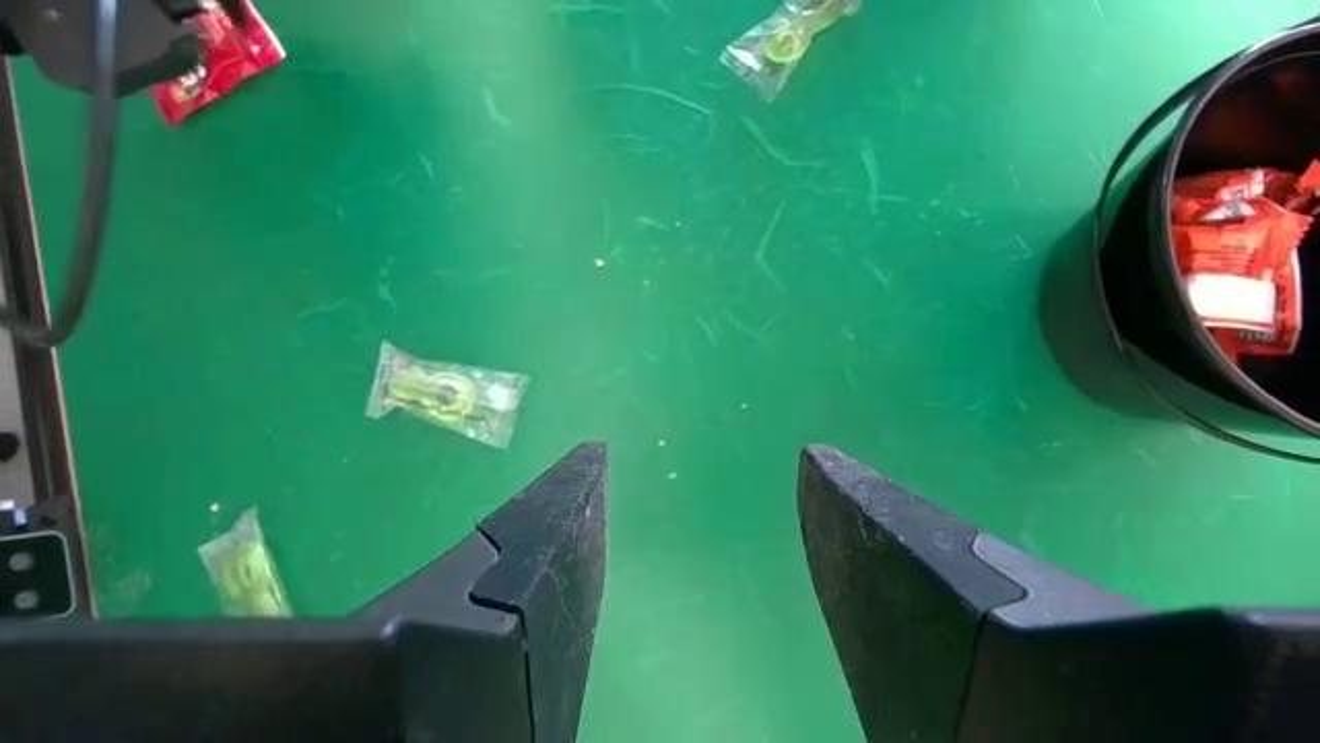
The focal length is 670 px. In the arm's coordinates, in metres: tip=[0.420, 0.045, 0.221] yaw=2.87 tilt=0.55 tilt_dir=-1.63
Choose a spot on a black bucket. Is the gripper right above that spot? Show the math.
Black bucket: pixel (1248, 124)
Spot straight below the gripper: (734, 485)
Offset right in the picture ≈ 0.211 m
Offset up in the picture ≈ 0.144 m
Picture right, in the arm's axes = (cos(yaw), sin(yaw)) = (cos(2.87), sin(2.87)) = (-0.963, 0.268)
Picture up, in the arm's axes = (-sin(yaw), cos(yaw)) = (-0.268, -0.963)
Move = offset right · picture right + offset up · picture up = 0.211 · (-0.963, 0.268) + 0.144 · (-0.268, -0.963) = (-0.242, -0.082) m
Goal = tip + move = (0.420, 0.045) + (-0.242, -0.082) = (0.178, -0.037) m
Length of the move = √((-0.242)² + (-0.082)²) = 0.256 m
Lined up (within 0.02 m)? 0.256 ≥ 0.02, so no
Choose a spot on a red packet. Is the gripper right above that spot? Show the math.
Red packet: pixel (240, 48)
Spot straight below the gripper: (734, 485)
Offset right in the picture ≈ -0.265 m
Offset up in the picture ≈ 0.235 m
Picture right, in the arm's axes = (cos(yaw), sin(yaw)) = (cos(2.87), sin(2.87)) = (-0.963, 0.268)
Picture up, in the arm's axes = (-sin(yaw), cos(yaw)) = (-0.268, -0.963)
Move = offset right · picture right + offset up · picture up = -0.265 · (-0.963, 0.268) + 0.235 · (-0.268, -0.963) = (0.192, -0.297) m
Goal = tip + move = (0.420, 0.045) + (0.192, -0.297) = (0.612, -0.252) m
Length of the move = √(0.192² + (-0.297)²) = 0.354 m
Lined up (within 0.02 m)? 0.354 ≥ 0.02, so no
